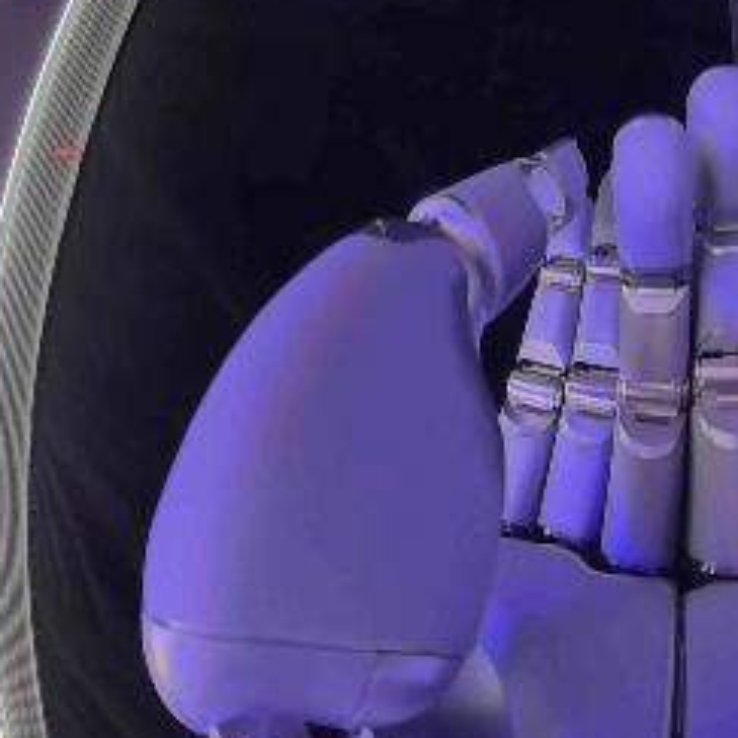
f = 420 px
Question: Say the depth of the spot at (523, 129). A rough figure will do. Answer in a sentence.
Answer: The spot at (523, 129) has a depth from the camera of 18 in.

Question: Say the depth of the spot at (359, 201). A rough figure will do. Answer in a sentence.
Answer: The spot at (359, 201) has a depth from the camera of 23 in.

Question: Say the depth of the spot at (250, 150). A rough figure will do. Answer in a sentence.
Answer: The spot at (250, 150) has a depth from the camera of 28 in.

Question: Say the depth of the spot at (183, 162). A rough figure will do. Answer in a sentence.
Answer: The spot at (183, 162) has a depth from the camera of 32 in.

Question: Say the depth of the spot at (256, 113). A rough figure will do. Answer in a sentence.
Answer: The spot at (256, 113) has a depth from the camera of 28 in.

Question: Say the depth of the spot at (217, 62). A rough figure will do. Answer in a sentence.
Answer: The spot at (217, 62) has a depth from the camera of 31 in.

